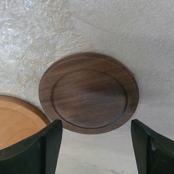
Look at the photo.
For the dark coaster at 88,91, the width is 9 cm.
The z-distance from the camera to the dark coaster at 88,91 is 15 cm.
